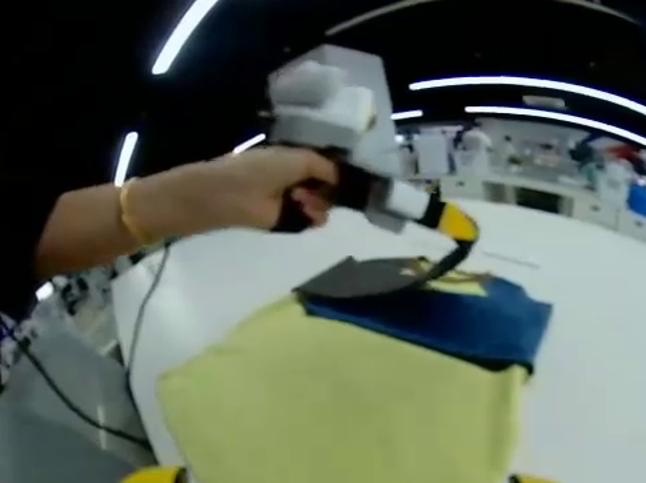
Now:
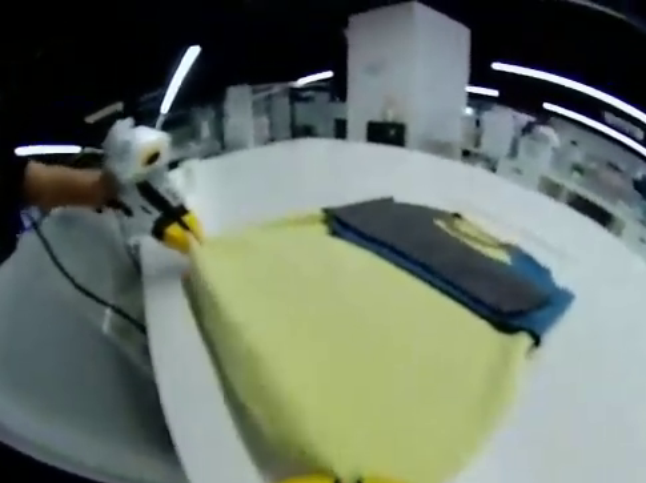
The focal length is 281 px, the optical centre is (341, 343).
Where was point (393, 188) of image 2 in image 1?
[351, 247]
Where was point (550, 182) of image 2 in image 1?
[492, 185]
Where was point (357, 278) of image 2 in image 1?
[346, 359]
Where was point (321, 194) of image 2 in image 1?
[286, 271]
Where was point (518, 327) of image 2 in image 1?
[509, 361]
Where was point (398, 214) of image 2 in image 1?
[365, 275]
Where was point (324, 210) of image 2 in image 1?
[294, 290]
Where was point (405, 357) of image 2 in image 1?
[414, 430]
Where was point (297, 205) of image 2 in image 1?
[268, 290]
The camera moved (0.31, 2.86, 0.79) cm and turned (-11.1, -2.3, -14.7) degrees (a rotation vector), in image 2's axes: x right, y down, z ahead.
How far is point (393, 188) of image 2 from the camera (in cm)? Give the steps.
Match in image 1: (351, 247)
Lens distortion: too large to triangulate
Estimated depth ≈ 53.1 cm
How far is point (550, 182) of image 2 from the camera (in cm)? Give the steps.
Match in image 1: (492, 185)
Lens distortion: too large to triangulate
Estimated depth ≈ 162.4 cm
